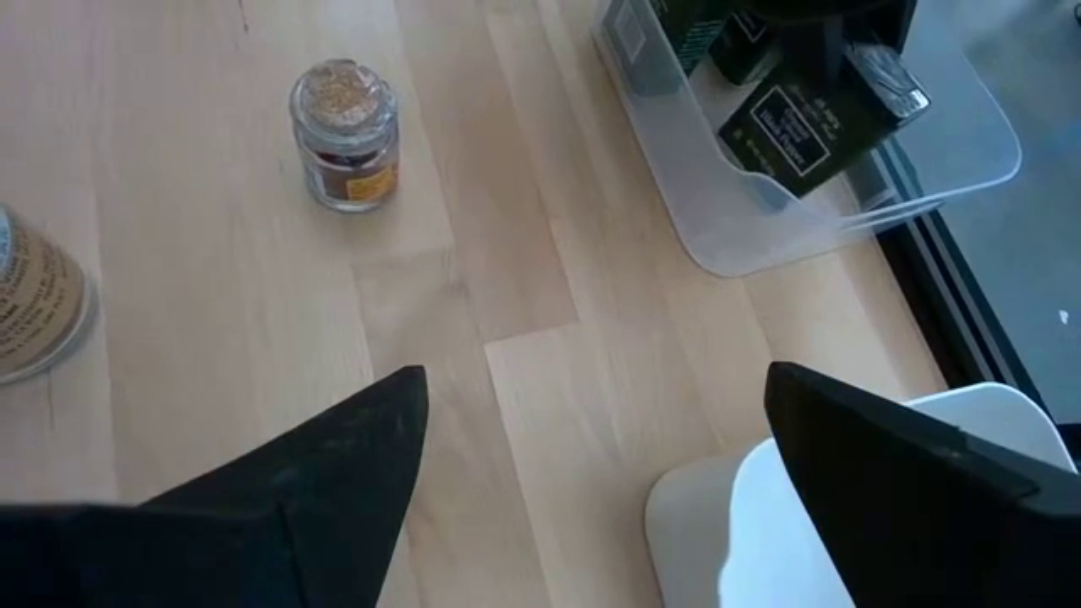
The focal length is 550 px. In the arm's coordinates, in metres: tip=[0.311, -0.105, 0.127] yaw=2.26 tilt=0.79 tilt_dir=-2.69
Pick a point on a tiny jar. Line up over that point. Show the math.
Tiny jar: at (343, 103)
Spot straight below the gripper: (493, 469)
Gap right in the image: about -0.070 m
Gap up in the image: about 0.120 m
Image right, in the arm's axes = (cos(yaw), sin(yaw)) = (cos(2.26), sin(2.26)) = (-0.636, 0.772)
Image up, in the arm's axes = (-sin(yaw), cos(yaw)) = (-0.772, -0.636)
Move = gap right * image right + gap up * image up = -0.070 * (-0.636, 0.772) + 0.120 * (-0.772, -0.636) = (-0.048, -0.130) m
Goal = tip + move = (0.311, -0.105) + (-0.048, -0.130) = (0.263, -0.235) m
Distance to move = sqrt((-0.048)^2 + (-0.130)^2) = 0.139 m
Lined up before moving (within 0.02 m)? 0.139 >= 0.02, so no
